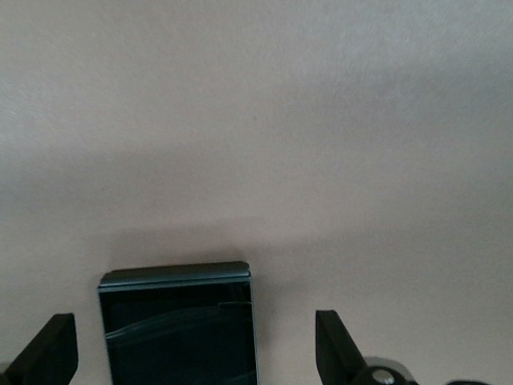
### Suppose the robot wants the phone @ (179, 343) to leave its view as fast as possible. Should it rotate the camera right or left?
right

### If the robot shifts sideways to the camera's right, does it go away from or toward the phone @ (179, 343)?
away from

